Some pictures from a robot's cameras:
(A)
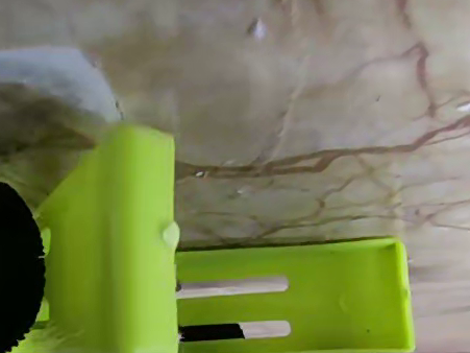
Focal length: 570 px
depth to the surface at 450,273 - 17 centimeters.
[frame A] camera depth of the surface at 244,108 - 8 centimeters.
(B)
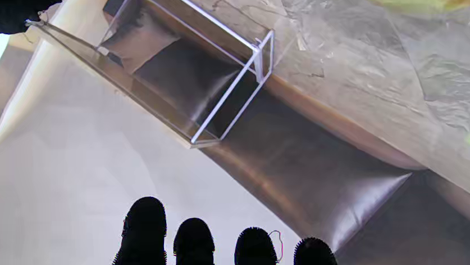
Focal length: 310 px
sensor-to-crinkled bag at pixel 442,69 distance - 23 centimeters.
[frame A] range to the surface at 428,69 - 7 centimeters.
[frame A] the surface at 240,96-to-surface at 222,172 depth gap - 2 centimeters.
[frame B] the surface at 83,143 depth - 79 centimeters.
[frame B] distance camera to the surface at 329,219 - 53 centimeters.
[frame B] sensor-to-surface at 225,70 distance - 72 centimeters.
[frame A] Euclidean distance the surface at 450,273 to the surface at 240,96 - 12 centimeters.
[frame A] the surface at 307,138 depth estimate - 9 centimeters.
